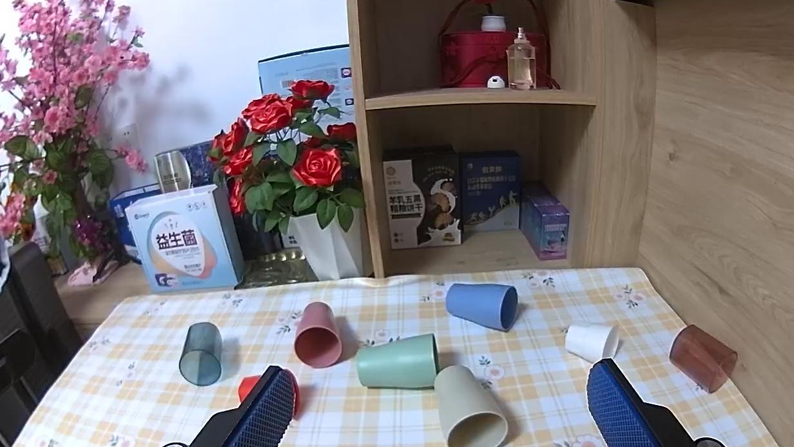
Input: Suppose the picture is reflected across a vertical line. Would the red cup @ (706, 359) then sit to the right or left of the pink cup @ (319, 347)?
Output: left
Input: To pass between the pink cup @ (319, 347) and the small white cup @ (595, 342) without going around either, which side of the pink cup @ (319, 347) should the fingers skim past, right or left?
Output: right
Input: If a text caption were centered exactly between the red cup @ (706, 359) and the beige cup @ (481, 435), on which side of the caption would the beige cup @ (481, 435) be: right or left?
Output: left
